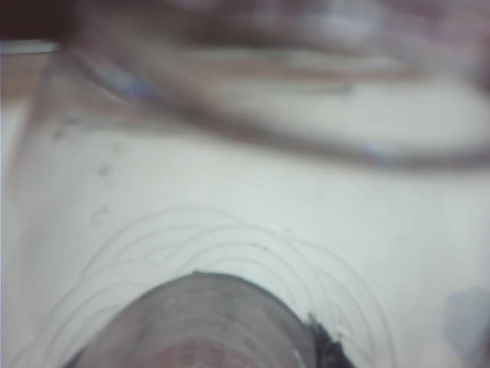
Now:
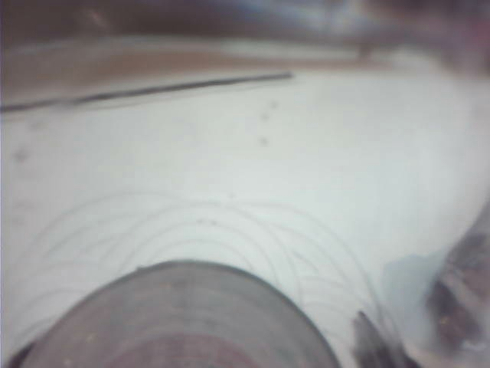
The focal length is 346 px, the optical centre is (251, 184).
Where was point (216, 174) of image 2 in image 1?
[272, 195]
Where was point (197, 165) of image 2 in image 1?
[255, 185]
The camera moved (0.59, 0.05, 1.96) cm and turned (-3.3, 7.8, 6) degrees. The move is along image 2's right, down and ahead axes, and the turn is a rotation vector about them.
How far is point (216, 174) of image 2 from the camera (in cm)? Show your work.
Match in image 1: (272, 195)
Lens distortion: small
With the camera's turn undone = (272, 195) rotated by (3.3, -7.8, -6) degrees = (225, 175)
Disparity in x = 225 - 216 = 9 px, too small to triangulate
Depth by eye ≈ 30.2 cm
